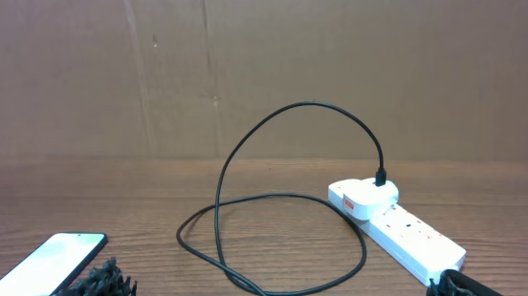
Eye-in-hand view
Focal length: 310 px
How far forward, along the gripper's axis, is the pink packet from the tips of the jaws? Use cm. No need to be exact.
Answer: Not in view.
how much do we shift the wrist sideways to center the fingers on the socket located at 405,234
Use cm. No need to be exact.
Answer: Right: 14 centimeters.
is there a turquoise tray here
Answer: No.
